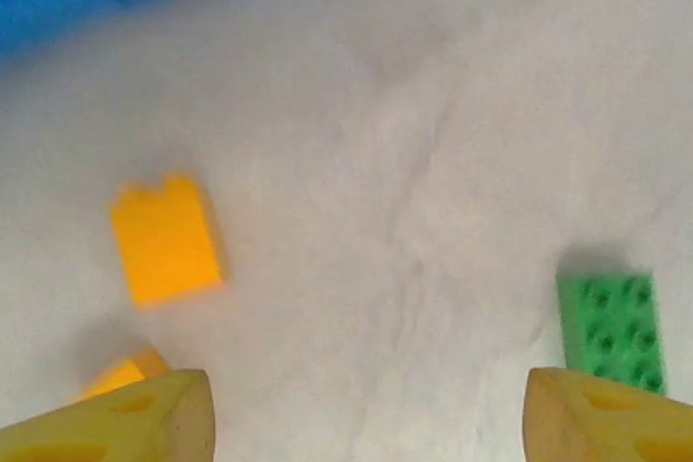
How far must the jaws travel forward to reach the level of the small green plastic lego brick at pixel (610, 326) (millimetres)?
123

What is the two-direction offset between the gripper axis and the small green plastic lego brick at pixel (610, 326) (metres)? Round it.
0.09 right / 0.09 down

